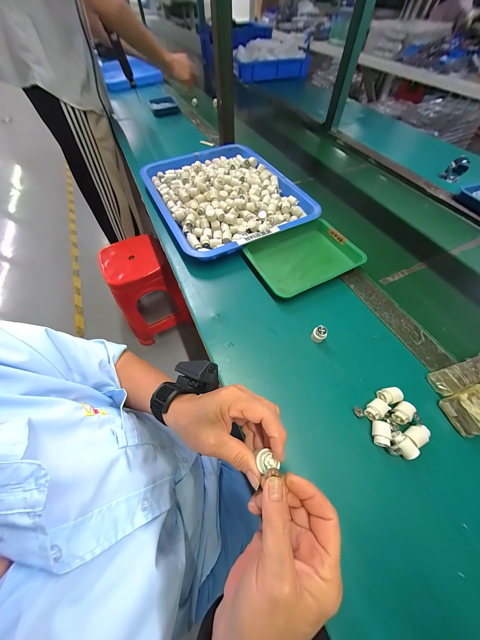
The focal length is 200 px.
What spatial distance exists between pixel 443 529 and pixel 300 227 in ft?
1.755

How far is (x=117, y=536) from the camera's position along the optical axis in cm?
18.1

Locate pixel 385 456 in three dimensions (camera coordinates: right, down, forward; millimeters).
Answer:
(189, 178, 267)

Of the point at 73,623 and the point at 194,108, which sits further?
the point at 194,108

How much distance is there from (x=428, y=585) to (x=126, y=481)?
0.334m

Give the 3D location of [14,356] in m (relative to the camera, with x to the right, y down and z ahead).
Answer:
(-0.191, 0.031, 0.174)

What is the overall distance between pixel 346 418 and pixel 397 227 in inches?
21.44

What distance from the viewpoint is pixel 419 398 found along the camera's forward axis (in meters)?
0.307

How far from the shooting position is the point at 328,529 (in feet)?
0.534

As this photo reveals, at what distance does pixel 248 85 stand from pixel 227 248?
1.380 meters

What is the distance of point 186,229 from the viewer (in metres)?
0.474

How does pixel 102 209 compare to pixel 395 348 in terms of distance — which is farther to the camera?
pixel 102 209

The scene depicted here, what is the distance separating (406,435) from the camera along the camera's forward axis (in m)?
0.268

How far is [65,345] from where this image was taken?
216 millimetres

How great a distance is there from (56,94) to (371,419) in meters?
1.366

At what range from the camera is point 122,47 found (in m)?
0.758

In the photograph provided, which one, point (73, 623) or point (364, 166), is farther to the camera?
point (364, 166)

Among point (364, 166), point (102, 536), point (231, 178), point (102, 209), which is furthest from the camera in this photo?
point (102, 209)

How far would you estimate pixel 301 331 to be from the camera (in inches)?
14.09

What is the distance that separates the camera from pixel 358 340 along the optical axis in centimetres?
35.3

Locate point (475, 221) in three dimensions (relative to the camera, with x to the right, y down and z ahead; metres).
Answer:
(0.623, -0.259, 0.541)

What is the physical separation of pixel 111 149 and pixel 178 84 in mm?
484

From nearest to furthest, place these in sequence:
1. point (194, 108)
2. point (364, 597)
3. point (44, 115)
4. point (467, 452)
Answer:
1. point (364, 597)
2. point (467, 452)
3. point (44, 115)
4. point (194, 108)
